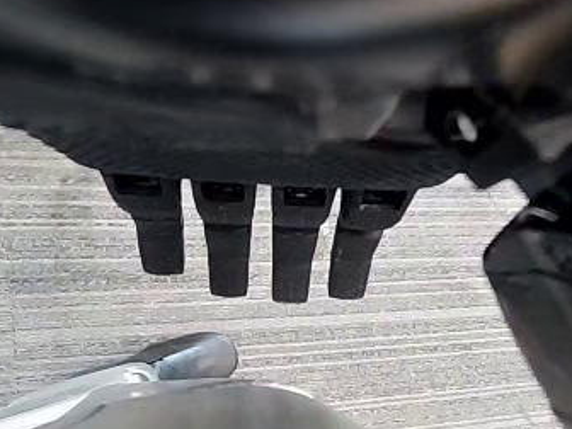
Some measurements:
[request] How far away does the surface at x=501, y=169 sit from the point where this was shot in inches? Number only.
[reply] 3.1
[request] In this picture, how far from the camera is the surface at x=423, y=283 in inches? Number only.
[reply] 26.9
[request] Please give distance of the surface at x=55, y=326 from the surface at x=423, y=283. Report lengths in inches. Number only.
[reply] 18.0
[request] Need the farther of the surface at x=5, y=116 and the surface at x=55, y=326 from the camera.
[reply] surface at x=55, y=326
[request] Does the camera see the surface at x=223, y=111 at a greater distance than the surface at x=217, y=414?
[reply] no
